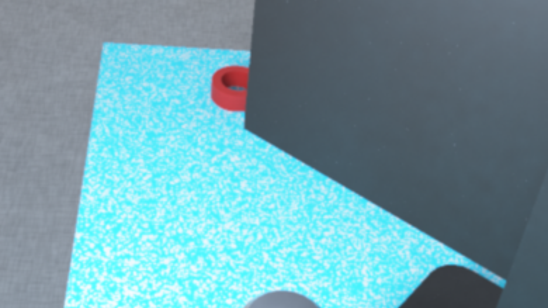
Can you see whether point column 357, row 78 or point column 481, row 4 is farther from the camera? point column 357, row 78
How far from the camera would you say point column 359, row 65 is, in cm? 62.1
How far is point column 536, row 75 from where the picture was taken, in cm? 53.6
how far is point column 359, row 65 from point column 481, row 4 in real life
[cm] 10.9
